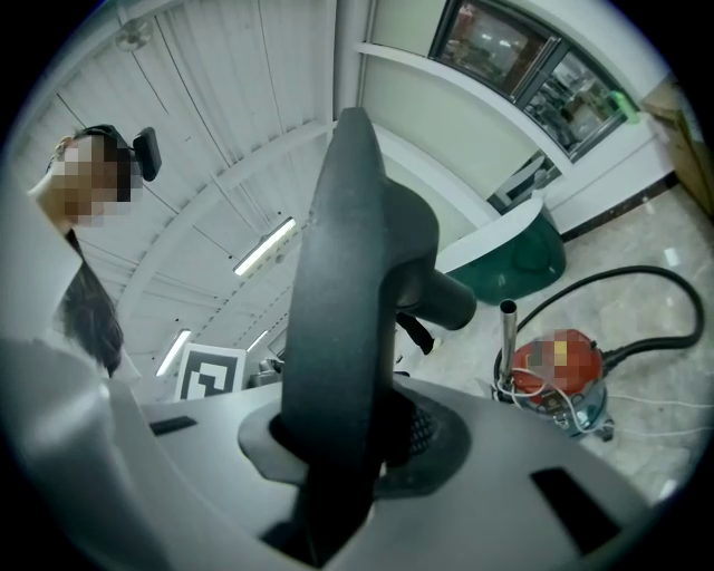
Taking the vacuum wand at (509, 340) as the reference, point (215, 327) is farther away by 8.6 ft.
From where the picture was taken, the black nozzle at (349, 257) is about 0.2 ft away.
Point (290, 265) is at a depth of 12.9 ft.
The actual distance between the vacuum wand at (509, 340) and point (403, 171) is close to 7.2 ft.
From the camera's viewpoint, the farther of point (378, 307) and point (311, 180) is point (311, 180).
